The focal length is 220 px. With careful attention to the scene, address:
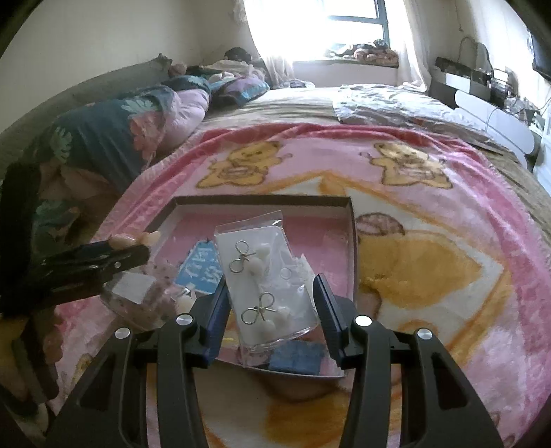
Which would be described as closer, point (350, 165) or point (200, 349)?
point (200, 349)

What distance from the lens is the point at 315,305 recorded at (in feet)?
0.336

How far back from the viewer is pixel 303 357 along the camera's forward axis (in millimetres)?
152

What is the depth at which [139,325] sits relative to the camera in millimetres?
177

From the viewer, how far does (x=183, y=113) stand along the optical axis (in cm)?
68.9

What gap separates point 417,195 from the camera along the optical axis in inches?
12.41

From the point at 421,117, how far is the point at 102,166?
1.027 m

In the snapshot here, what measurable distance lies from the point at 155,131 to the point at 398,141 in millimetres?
660

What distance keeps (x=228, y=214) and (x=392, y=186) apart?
0.292 metres

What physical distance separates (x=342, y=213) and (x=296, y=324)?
0.217 metres

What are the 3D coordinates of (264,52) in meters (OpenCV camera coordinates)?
(-0.128, -2.016, 1.941)

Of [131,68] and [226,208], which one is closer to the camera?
[226,208]

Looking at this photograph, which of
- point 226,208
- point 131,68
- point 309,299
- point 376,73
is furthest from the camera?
point 376,73

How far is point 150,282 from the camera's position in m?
0.209

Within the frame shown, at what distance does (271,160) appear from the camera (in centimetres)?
47.4

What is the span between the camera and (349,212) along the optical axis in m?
0.277

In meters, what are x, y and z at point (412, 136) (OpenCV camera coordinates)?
(0.381, -0.243, 0.476)
